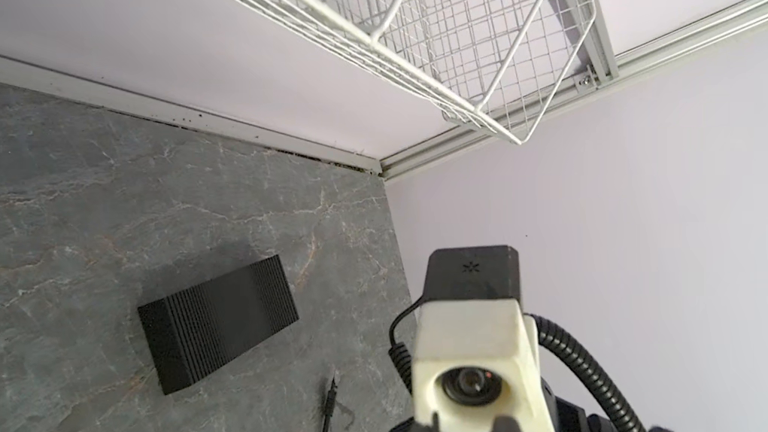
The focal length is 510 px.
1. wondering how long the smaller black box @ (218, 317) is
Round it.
13 cm
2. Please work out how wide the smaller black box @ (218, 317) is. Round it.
6 cm
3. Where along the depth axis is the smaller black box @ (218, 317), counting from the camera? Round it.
42 cm
